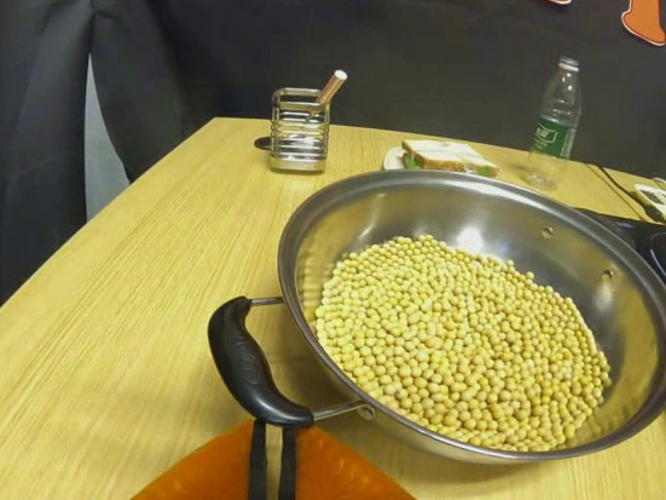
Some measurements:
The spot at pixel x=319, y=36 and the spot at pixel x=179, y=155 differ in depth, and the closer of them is the spot at pixel x=179, y=155.
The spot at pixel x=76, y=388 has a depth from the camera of 180 mm.
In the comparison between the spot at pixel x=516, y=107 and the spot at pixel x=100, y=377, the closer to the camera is the spot at pixel x=100, y=377.
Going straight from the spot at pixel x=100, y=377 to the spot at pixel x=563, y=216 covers 393 mm.
